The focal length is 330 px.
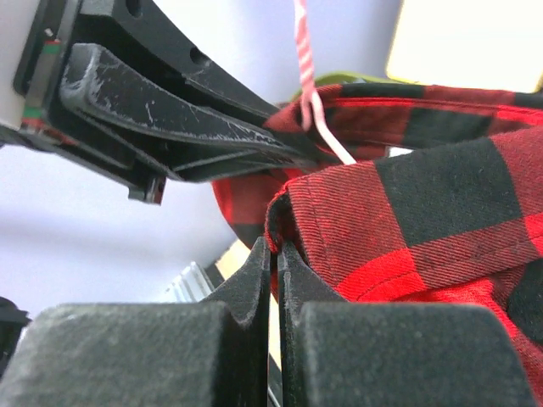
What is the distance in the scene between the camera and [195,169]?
0.192 m

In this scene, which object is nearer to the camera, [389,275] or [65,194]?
[389,275]

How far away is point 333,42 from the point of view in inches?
26.66

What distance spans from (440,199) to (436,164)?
16 millimetres

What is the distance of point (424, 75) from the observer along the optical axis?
2.087 ft

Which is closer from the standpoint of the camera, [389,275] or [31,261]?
[389,275]

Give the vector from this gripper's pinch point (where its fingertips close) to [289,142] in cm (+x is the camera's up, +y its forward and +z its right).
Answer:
(4.9, 1.9, 0.8)

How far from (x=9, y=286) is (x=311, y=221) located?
66.9 centimetres

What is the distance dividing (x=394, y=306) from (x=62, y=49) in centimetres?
12.6

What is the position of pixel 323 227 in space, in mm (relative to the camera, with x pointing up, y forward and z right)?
(-8, 137, 19)

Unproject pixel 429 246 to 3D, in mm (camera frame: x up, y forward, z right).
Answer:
(-16, 138, 64)

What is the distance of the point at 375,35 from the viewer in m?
0.719

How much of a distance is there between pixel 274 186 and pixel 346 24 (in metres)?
0.597

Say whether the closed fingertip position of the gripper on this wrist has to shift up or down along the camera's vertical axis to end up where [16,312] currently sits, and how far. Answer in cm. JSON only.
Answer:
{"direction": "down", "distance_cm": 9.4}

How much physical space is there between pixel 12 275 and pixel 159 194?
556 millimetres

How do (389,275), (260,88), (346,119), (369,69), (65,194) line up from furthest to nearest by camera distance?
(369,69)
(260,88)
(65,194)
(346,119)
(389,275)

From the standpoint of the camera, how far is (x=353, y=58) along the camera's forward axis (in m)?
0.721

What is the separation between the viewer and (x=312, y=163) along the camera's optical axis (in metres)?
0.183

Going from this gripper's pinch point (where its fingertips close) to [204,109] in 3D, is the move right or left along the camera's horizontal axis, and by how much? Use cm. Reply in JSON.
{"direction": "left", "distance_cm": 3.1}

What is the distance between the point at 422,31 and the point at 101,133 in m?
0.679

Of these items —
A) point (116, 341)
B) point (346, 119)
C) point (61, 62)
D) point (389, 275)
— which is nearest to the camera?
point (116, 341)

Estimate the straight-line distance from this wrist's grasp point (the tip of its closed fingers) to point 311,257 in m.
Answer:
0.022

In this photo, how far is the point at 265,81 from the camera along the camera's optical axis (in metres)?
0.645

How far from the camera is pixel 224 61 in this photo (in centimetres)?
58.9

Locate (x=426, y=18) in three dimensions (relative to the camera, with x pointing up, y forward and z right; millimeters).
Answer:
(356, 618, 280)

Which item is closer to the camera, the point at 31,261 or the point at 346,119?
the point at 346,119

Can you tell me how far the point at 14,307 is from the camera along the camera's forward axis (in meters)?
0.347
